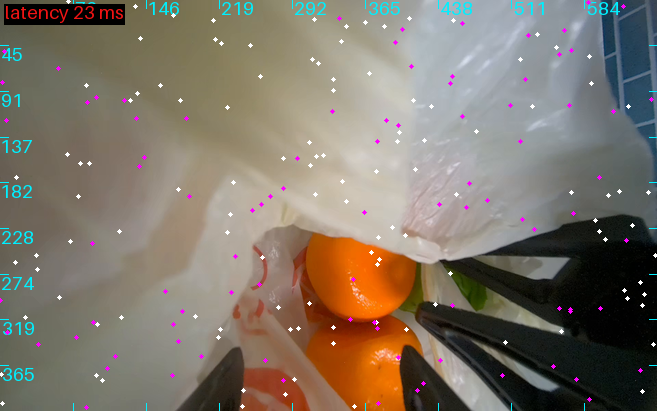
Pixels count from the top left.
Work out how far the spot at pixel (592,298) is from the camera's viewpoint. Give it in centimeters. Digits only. 10.7
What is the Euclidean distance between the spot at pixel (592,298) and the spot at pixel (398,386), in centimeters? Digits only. 10.2
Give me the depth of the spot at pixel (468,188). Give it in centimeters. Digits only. 8.8
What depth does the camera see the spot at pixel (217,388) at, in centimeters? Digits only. 7.1
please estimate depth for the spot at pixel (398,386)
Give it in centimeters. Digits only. 13.4
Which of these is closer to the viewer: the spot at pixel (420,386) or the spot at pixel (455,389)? spot at pixel (420,386)
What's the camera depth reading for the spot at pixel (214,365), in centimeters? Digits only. 14.1
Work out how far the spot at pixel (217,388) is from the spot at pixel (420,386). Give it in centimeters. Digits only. 6.4
